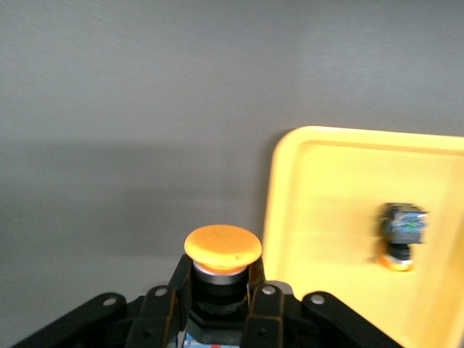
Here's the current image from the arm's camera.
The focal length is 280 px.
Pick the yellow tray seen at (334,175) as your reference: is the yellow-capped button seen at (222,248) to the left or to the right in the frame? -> Left
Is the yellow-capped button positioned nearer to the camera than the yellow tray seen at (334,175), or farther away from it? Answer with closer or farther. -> Closer
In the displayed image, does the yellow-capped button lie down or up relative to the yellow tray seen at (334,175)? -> Down
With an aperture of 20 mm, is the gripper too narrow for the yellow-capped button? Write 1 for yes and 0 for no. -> 1
